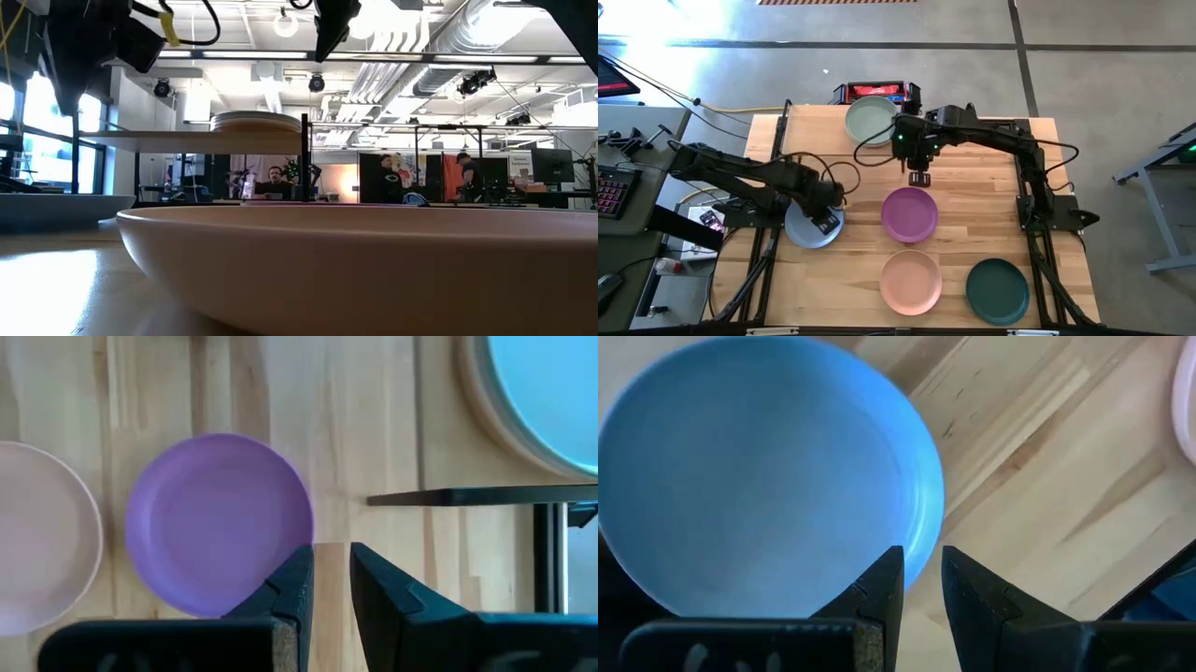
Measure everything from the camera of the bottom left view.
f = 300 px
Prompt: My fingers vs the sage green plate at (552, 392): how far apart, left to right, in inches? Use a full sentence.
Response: Measured left/right from the fingertips, the sage green plate at (552, 392) sits 5.8 in right.

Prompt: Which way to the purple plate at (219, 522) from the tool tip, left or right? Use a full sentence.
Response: Measured against the claw, the purple plate at (219, 522) lies left.

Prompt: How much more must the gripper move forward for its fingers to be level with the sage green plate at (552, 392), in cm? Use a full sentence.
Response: To be level with the sage green plate at (552, 392), the gripper must still advance 11.0 cm.

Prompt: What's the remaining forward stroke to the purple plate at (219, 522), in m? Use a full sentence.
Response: Counting only the direction the gripper points, the purple plate at (219, 522) is ahead of the jaw tips by 0.215 m.

